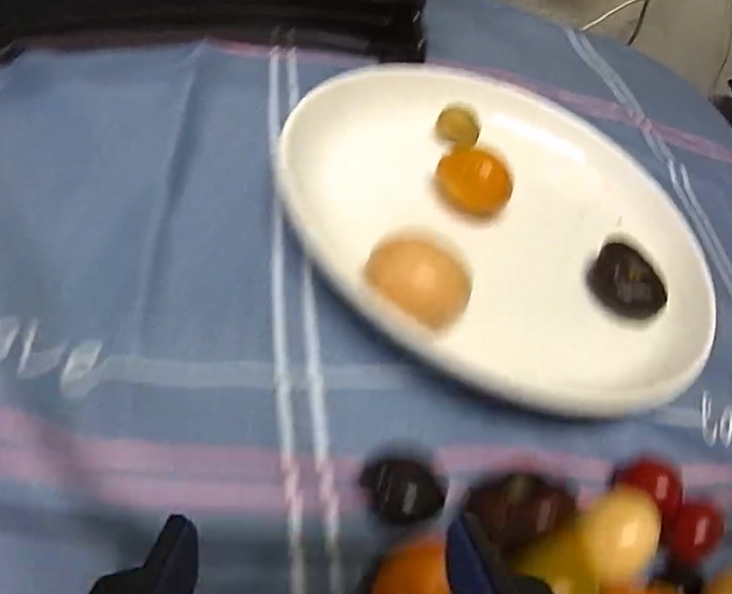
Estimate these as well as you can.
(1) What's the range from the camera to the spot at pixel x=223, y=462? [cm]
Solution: About 19.1 cm.
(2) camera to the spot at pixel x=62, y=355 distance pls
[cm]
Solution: The spot at pixel x=62, y=355 sits about 19.8 cm away.
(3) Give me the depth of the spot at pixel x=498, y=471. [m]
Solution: Maybe 0.216 m.
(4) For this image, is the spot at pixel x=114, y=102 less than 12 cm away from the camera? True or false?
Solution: false
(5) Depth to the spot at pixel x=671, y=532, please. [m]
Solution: About 0.202 m from the camera.
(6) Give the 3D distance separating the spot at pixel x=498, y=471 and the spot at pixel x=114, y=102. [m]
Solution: roughly 0.297 m
